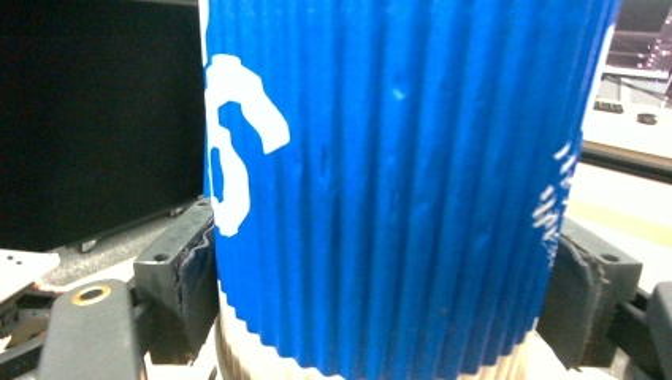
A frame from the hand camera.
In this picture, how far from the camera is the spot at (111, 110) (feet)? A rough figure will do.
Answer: 4 ft
